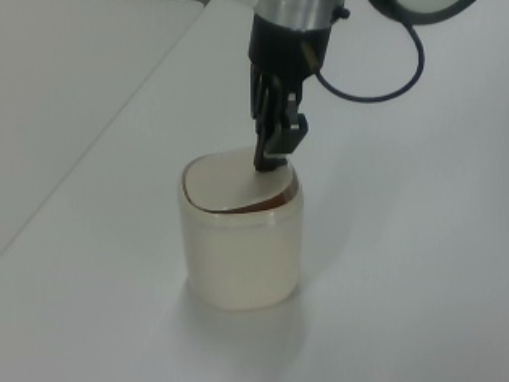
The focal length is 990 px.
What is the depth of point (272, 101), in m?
0.966
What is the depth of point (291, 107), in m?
0.943
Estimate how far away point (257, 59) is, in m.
0.936
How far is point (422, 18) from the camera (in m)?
0.792
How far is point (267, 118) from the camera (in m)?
0.979
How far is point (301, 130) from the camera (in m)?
0.941
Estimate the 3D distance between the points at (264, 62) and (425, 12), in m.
0.189
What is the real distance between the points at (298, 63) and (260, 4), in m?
0.067
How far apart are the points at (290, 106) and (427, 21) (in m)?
0.175
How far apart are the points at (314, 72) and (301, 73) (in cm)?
1.5
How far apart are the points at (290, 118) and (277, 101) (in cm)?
2.7
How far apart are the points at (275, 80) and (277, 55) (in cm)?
4.4
